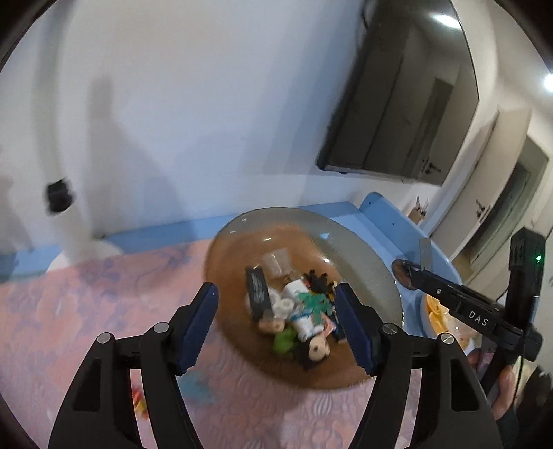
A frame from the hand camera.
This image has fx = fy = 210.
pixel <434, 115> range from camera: 0.372 m
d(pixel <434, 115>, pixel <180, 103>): 0.571 m
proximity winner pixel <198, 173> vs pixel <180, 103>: pixel <180, 103>
